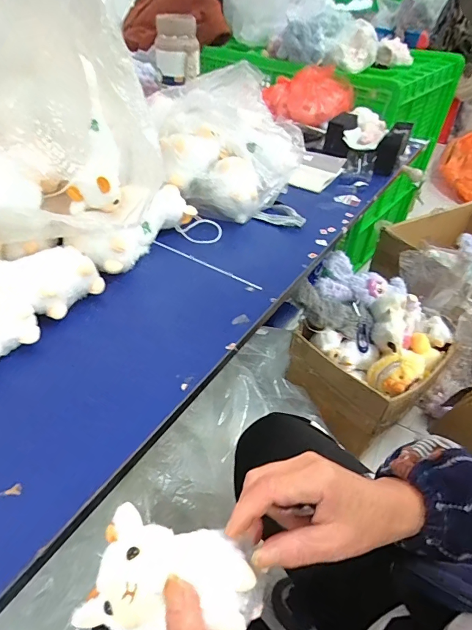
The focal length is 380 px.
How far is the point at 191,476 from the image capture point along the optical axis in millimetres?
569

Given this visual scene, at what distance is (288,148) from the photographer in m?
0.60

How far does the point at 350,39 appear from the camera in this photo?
104.1 centimetres

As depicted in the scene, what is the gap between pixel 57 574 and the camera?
51.0 cm

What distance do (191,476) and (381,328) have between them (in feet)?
1.63

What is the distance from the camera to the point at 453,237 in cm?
130.5

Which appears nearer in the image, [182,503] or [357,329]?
[182,503]

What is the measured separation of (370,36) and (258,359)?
2.831 ft

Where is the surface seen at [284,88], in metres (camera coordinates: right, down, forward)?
(0.111, -0.518, 0.878)

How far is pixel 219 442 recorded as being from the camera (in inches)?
25.38

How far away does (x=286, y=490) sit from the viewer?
9.95 inches

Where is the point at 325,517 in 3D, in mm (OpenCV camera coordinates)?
(61, 137, 259)

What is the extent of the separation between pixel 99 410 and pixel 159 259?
0.688 ft

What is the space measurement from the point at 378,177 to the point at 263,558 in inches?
28.19

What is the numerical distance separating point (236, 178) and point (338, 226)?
6.99 inches

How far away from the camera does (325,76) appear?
917 millimetres

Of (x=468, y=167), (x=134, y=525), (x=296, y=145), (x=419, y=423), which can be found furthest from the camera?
(x=468, y=167)

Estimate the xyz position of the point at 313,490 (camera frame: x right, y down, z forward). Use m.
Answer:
(0.052, 0.117, 0.256)

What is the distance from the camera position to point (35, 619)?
482mm

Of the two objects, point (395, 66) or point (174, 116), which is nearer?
point (174, 116)

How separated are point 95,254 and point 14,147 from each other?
0.427 ft

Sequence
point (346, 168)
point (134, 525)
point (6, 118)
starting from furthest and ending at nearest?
point (346, 168) → point (6, 118) → point (134, 525)

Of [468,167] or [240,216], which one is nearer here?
[240,216]
